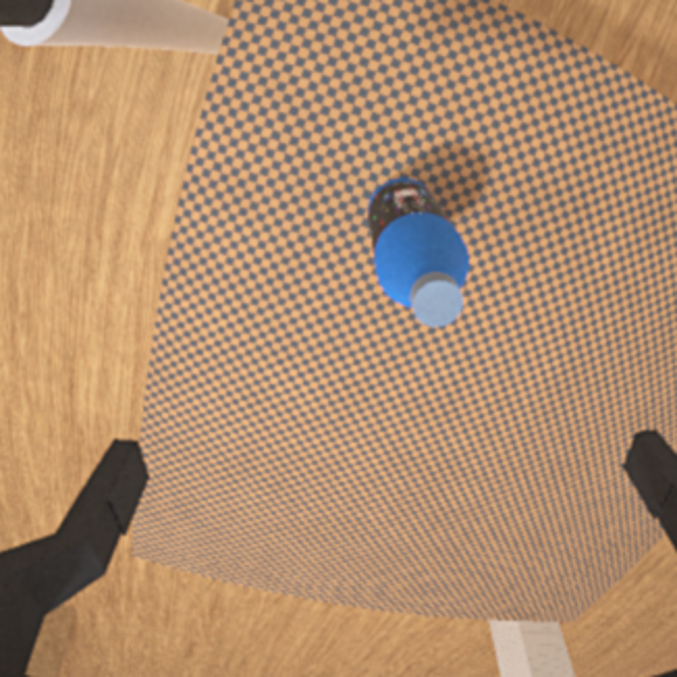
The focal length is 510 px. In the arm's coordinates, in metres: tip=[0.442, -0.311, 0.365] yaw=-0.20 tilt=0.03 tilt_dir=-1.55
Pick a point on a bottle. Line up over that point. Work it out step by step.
Bottle: at (418, 252)
Where the gripper would land: (355, 153)
Gap right in the picture ~ 0.036 m
Gap up in the picture ~ -0.037 m
Picture right, in the arm's axes = (cos(yaw), sin(yaw)) = (cos(-0.20), sin(-0.20)) = (0.980, -0.199)
Picture up, in the arm's axes = (-sin(yaw), cos(yaw)) = (0.199, 0.980)
Move = gap right * picture right + gap up * picture up = 0.036 * (0.980, -0.199) + (-0.037) * (0.199, 0.980) = (0.028, -0.043) m
New position = tip + move = (0.442, -0.311) + (0.028, -0.043) = (0.470, -0.354) m
Distance to move = sqrt(0.028**2 + (-0.043)**2) = 0.051 m
Lined up already (within 0.02 m)? 0.051 >= 0.02, so no
